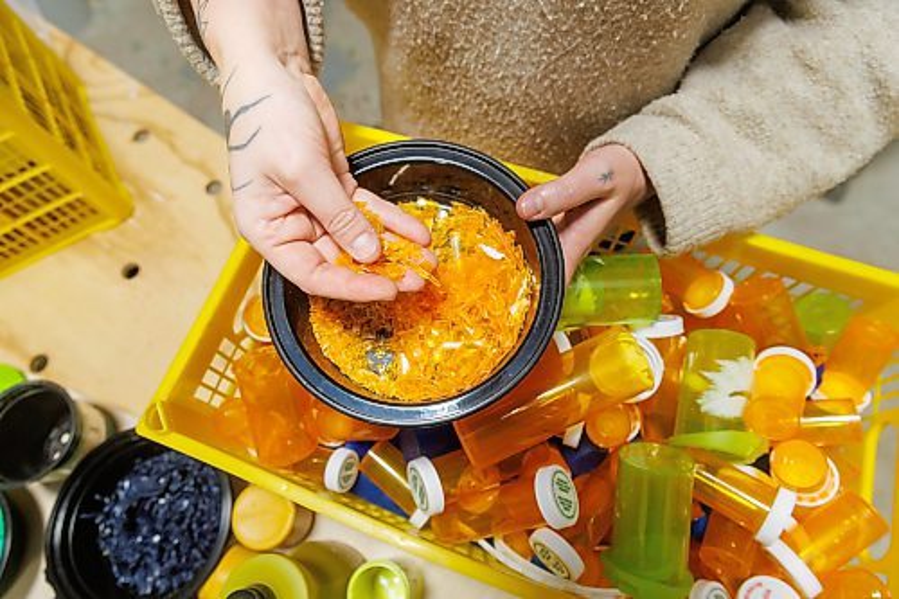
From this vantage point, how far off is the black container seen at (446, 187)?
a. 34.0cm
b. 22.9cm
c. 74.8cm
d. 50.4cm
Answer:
c
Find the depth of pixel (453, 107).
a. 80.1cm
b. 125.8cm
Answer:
a
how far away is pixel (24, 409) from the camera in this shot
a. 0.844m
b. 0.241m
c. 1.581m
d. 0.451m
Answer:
a
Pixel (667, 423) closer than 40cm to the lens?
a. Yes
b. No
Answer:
b
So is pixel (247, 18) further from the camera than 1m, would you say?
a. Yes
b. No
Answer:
b
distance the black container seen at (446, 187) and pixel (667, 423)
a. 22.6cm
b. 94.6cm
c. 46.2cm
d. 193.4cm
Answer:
a
